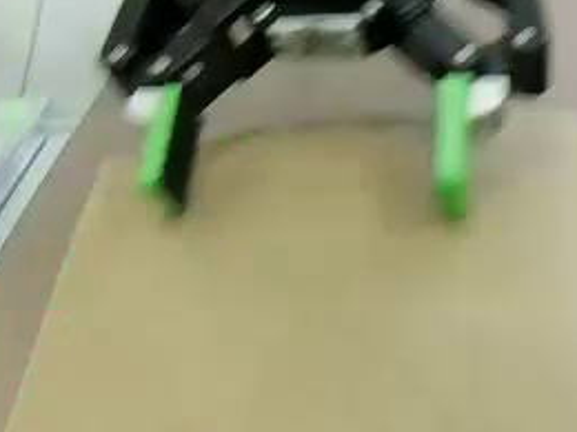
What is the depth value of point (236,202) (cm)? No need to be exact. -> 26 cm
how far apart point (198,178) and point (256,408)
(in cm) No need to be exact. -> 11 cm
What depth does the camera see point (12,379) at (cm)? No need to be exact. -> 35 cm
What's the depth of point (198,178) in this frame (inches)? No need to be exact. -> 11 in
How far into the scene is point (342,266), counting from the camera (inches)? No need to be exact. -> 9 in
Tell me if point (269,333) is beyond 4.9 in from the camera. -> yes
